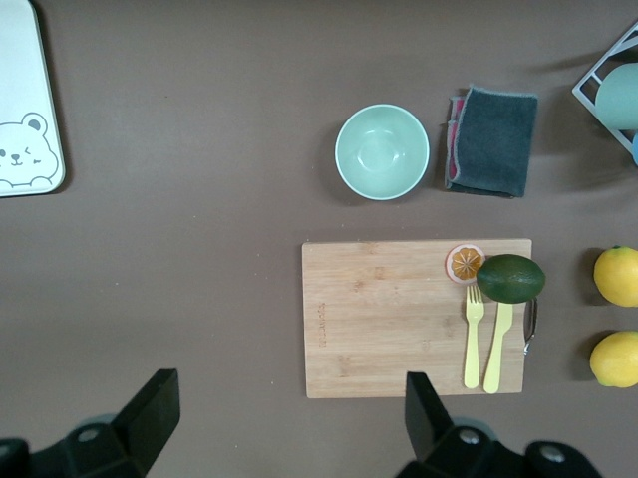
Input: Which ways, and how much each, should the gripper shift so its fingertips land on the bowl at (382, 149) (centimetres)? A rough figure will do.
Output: right: 10 / up: 14 / forward: 38
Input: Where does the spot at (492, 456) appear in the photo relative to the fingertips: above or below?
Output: below
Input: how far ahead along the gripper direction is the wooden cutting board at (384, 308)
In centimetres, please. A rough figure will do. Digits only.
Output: 39
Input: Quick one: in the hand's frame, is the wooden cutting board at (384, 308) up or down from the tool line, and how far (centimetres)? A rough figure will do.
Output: down: 8
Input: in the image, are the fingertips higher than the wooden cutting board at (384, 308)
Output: no
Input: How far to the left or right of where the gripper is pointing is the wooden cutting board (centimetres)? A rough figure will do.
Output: right: 11
